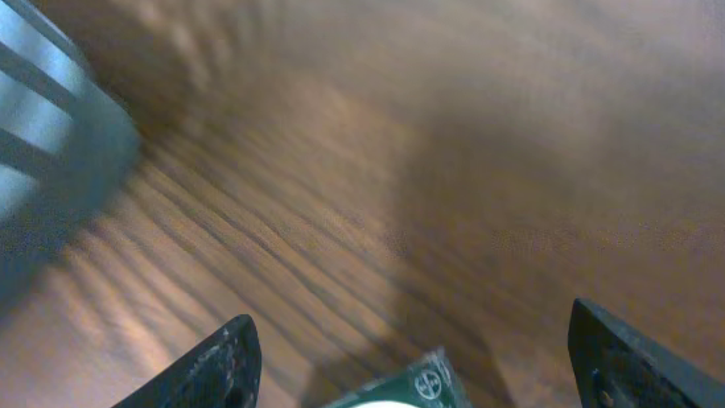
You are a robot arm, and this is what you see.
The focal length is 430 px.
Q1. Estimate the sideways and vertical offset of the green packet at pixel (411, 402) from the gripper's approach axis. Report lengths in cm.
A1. right by 0.3; down by 3.7

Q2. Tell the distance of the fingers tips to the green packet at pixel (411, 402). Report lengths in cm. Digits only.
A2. 4.0

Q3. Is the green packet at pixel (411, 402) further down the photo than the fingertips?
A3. yes

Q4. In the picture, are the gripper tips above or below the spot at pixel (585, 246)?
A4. below

